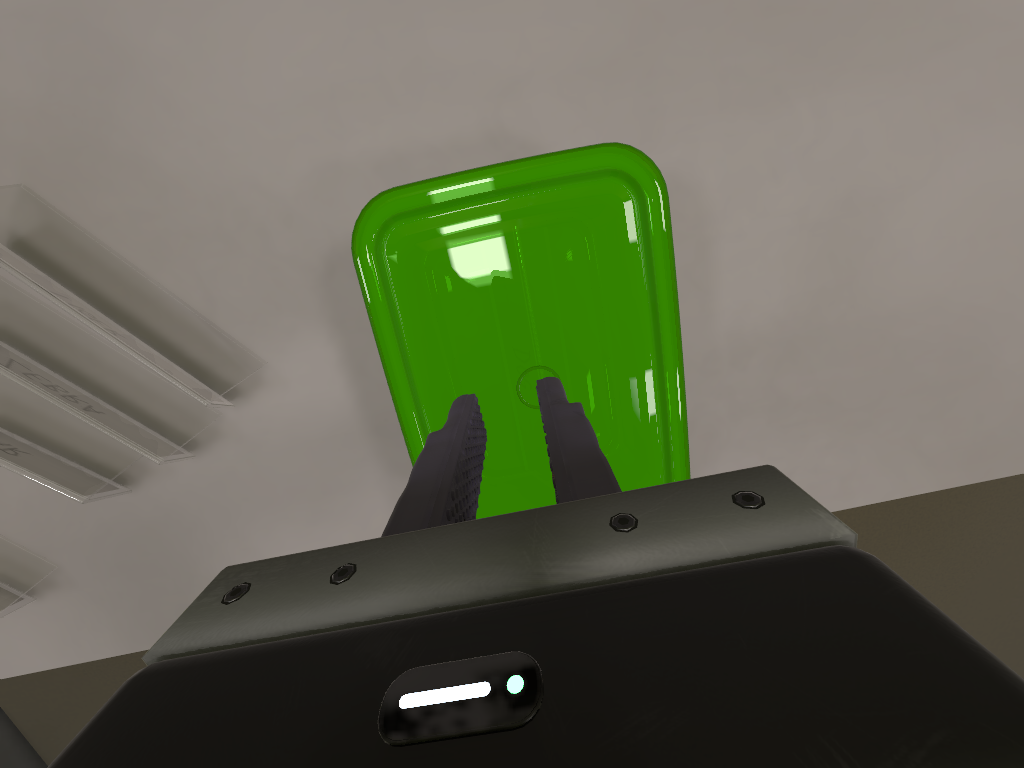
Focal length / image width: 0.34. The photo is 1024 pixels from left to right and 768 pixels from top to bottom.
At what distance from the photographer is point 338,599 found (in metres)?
0.06

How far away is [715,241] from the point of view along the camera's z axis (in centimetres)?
26.5

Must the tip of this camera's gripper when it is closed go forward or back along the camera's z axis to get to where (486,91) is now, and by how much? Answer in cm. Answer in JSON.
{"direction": "forward", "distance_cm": 5.1}

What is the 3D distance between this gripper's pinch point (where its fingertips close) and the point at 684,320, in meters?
0.17

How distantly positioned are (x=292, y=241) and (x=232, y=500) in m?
0.21

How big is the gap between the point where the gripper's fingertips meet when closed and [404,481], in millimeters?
163

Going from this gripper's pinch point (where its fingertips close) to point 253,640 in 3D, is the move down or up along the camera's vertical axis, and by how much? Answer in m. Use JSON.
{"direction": "down", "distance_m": 0.028}

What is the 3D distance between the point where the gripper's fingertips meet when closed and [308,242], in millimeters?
186

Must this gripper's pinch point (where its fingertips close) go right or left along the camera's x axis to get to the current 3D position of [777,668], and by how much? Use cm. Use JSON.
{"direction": "right", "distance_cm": 2.8}

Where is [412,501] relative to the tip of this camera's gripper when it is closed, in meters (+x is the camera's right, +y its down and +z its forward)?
(-0.027, 0.020, -0.080)

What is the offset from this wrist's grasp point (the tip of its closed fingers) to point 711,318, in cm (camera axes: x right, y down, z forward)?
(14.6, -6.0, 9.5)

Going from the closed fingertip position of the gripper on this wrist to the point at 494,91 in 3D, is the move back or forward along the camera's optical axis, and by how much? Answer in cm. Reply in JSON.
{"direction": "forward", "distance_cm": 5.1}

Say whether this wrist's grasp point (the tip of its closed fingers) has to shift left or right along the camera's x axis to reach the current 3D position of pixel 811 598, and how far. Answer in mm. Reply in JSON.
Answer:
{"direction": "right", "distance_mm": 36}

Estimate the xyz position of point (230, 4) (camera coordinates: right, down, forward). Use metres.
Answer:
(-0.162, -0.218, 0.220)

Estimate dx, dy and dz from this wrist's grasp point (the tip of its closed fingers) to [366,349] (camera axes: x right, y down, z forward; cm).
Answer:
(-10.5, -3.7, 9.2)

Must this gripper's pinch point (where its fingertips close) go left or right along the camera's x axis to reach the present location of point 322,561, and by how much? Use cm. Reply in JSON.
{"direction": "left", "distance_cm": 3.6}

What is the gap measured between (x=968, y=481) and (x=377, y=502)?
1.635ft

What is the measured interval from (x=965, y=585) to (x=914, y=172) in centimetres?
187.6

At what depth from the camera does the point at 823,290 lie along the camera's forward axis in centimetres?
27.7

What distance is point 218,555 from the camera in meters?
0.32
